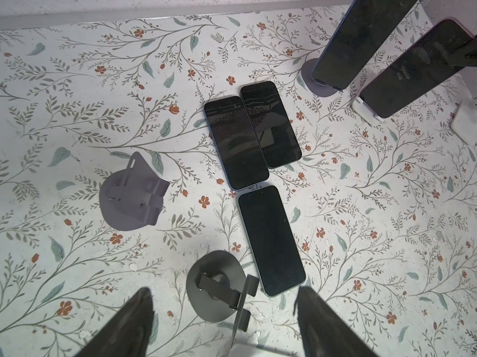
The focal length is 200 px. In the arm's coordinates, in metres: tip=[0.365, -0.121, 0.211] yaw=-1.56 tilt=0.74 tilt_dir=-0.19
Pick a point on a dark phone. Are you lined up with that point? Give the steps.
Dark phone: at (270, 237)
Where the gripper would land if lowered straight down: (198, 260)
Error right in the picture ≈ 0.105 m
Error up in the picture ≈ 0.028 m
Picture right, in the arm's axes = (cos(yaw), sin(yaw)) = (cos(-1.56), sin(-1.56)) = (0.011, -1.000)
Picture up, in the arm's axes = (-sin(yaw), cos(yaw)) = (1.000, 0.011)
Move = error right × picture right + error up × picture up = 0.105 × (0.011, -1.000) + 0.028 × (1.000, 0.011) = (0.029, -0.105) m
Goal = tip + move = (0.365, -0.121) + (0.029, -0.105) = (0.394, -0.226) m
Distance to move = √(0.029² + (-0.105)²) = 0.109 m
Lined up (within 0.02 m)? 0.109 ≥ 0.02, so no
